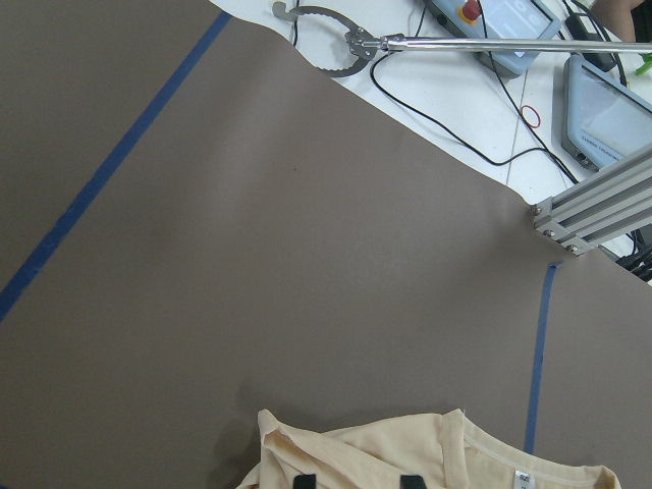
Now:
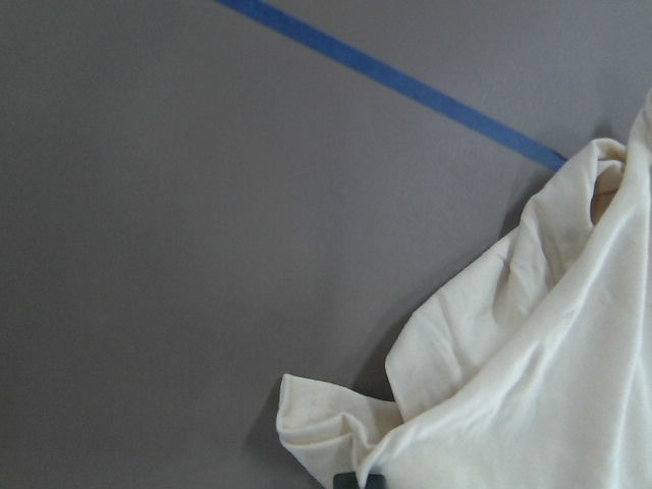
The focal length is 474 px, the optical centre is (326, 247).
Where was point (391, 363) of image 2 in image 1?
out of view
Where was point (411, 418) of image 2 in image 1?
out of view
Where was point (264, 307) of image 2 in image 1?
out of view
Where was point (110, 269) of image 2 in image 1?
out of view
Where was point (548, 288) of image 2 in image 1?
out of view
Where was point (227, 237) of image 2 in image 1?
out of view
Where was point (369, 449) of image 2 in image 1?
out of view
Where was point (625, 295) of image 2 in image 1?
out of view
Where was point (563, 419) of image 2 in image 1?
out of view
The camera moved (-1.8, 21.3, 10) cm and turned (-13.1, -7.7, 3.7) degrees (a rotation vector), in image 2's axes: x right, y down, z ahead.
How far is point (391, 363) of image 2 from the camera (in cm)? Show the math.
Match in image 1: out of view, so can't triangulate
Estimated depth: about 19.5 cm
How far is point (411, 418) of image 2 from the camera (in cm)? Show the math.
Match in image 1: out of view, so can't triangulate
Estimated depth: about 18.9 cm
